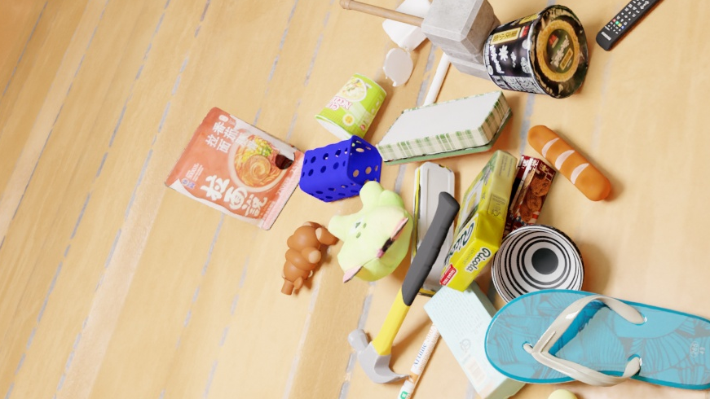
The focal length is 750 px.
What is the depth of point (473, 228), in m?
1.024
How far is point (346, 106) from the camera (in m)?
1.291
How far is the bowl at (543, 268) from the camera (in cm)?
99.8
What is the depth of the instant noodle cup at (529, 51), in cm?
113.0
